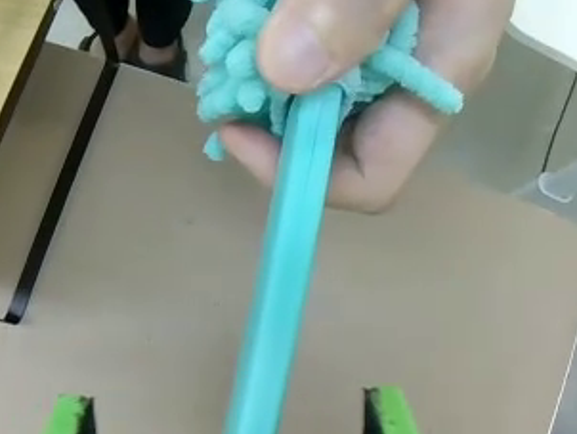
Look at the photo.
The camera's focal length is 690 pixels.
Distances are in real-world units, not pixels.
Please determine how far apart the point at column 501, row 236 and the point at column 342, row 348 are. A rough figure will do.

Straight line: 15 centimetres.

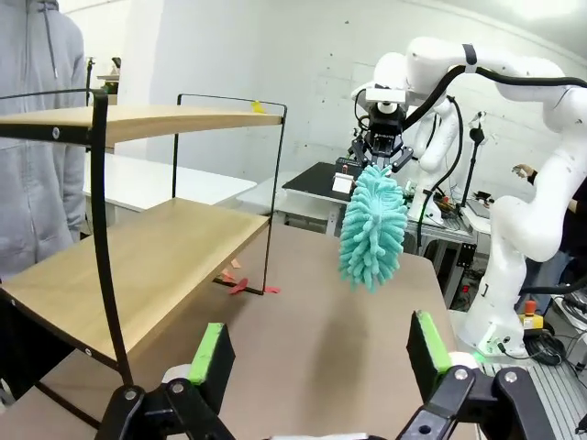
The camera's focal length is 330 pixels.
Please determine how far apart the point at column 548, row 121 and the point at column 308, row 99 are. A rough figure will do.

Straight line: 298 centimetres.

